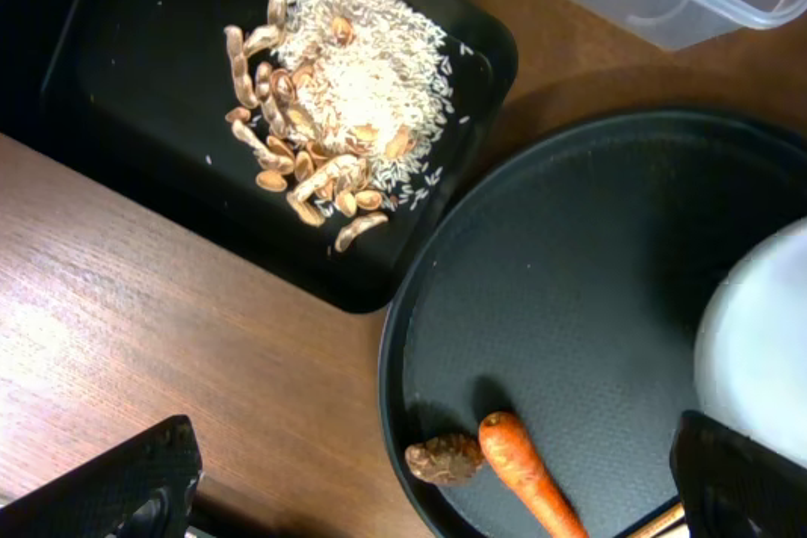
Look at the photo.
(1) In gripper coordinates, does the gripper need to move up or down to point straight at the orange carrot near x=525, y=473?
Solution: down
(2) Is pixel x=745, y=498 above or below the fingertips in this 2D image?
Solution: below
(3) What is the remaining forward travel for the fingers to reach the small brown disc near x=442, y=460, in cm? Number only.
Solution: 17.0
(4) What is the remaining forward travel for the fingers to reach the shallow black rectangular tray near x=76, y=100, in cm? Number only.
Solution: 25.2
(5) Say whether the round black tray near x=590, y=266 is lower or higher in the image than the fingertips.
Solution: higher
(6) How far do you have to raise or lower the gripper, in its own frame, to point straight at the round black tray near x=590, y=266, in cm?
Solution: down: 7.2
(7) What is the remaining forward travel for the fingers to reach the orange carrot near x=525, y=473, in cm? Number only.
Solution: 16.4
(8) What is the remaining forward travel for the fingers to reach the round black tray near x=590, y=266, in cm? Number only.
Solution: 22.5
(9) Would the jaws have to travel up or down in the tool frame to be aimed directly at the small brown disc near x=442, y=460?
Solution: down
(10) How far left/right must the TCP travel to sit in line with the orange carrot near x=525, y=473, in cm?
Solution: right: 5.8
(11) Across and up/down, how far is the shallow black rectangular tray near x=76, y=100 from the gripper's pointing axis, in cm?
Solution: left: 23.0 and up: 3.2
